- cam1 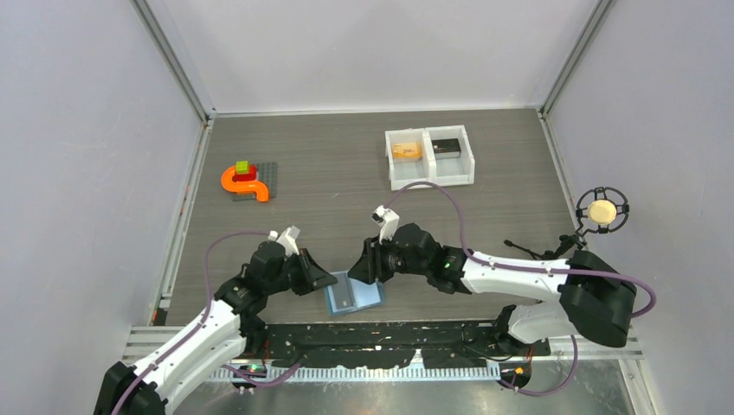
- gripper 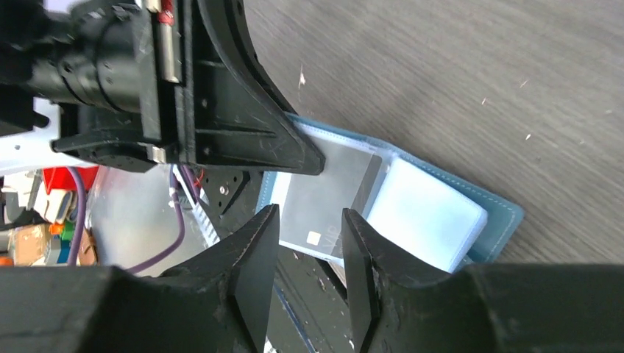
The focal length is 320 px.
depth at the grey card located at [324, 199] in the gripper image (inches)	9
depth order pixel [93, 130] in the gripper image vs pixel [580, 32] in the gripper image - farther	pixel [93, 130] in the gripper image
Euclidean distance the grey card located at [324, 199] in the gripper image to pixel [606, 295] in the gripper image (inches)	7
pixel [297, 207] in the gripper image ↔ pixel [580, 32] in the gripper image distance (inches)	8
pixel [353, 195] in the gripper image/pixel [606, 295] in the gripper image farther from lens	pixel [353, 195] in the gripper image
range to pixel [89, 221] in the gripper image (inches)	28
